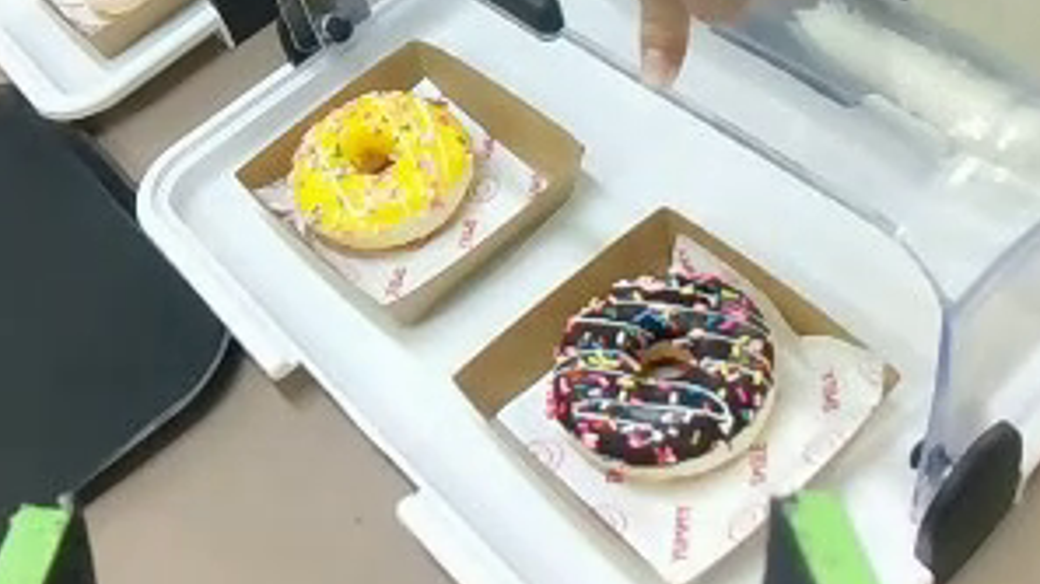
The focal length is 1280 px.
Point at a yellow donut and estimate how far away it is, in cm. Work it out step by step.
Pixel: (383, 166)
Endpoints: (292, 171), (470, 171)
Span in pixels = 470 - 292 = 178 px
True span ≈ 8.6 cm
Distance from the camera = focal length × true span / span in pixels = 1280 × 8.6 / 178 = 61.8 cm
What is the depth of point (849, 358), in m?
0.458
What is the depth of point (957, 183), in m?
0.349
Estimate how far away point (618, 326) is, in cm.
48.9
